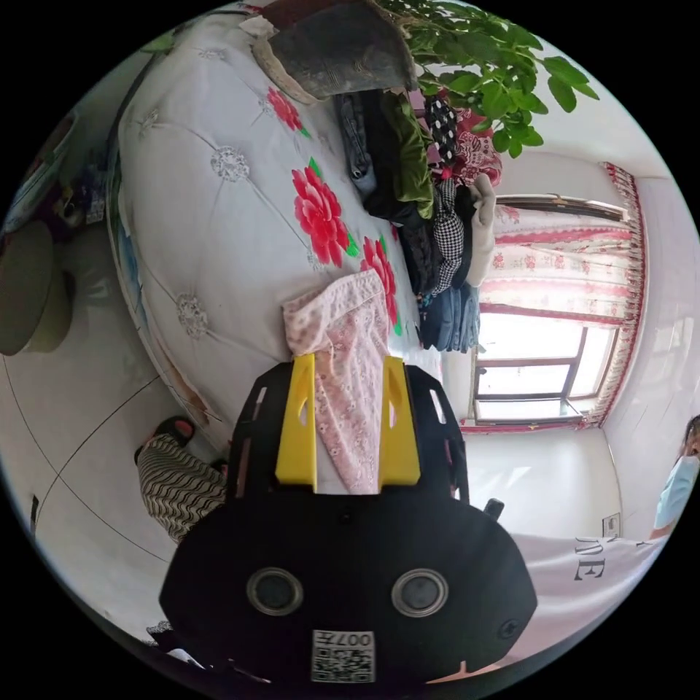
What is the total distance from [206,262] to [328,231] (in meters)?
0.154

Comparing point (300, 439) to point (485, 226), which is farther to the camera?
point (485, 226)

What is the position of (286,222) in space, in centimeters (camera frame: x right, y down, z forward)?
(-5.6, -11.5, 15.1)

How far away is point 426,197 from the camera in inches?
10.83

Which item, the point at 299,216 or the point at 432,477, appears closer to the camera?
the point at 432,477

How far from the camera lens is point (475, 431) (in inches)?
84.77

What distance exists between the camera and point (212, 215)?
3.82 inches

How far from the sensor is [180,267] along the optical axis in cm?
10.1

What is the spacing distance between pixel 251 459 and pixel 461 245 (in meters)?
0.695

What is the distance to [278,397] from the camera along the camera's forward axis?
3.51 inches

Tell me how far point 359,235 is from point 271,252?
20.6 cm

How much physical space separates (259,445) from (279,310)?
0.354ft

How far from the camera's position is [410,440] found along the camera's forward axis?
7.3cm

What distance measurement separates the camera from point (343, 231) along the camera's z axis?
25.3 centimetres

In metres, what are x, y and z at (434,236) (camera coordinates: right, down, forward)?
(0.247, -0.356, 0.528)

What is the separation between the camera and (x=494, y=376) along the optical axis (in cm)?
214.3

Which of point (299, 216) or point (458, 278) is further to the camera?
point (458, 278)

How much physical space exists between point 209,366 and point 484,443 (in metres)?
2.855

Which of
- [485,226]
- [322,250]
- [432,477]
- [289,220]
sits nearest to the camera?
[432,477]

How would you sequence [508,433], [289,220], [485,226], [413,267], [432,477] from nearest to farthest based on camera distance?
[432,477], [289,220], [485,226], [413,267], [508,433]

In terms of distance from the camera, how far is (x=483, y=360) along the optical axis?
7.032 ft

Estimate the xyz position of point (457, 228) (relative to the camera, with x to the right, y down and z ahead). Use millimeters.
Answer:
(300, -362, 476)

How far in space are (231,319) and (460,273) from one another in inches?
27.76
